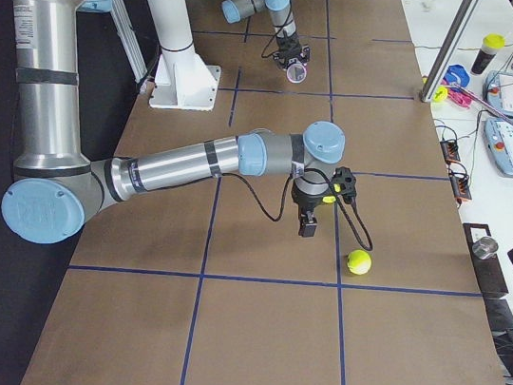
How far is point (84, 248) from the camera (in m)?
1.065
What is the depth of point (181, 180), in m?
0.752
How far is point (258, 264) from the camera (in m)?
1.041
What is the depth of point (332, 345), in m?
0.915
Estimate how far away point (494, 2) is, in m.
2.080
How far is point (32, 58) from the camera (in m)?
0.541
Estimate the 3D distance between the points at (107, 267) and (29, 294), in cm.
23.4
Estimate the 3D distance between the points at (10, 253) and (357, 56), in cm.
149.6
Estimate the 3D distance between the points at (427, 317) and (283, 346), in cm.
39.8
